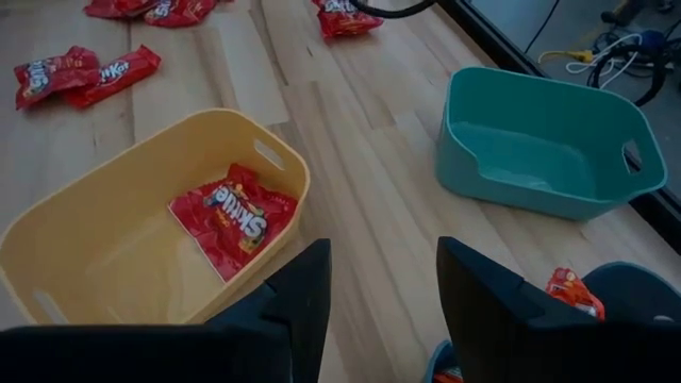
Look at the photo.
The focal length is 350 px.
My fingers vs the teal bin seen at (537, 144): how far apart, left to right?
right by 17.0 centimeters
Should the end effector go left or right so it's aligned with the yellow bin seen at (106, 250)?
left
Please estimate how far the teal bin seen at (537, 144) lies ahead of the gripper tips along its pointing axis.
22.3 centimeters
Is the yellow bin seen at (106, 250) beyond where the jaws end up after a 4.5 centimeters advance along their pointing direction? Answer yes or no.
yes
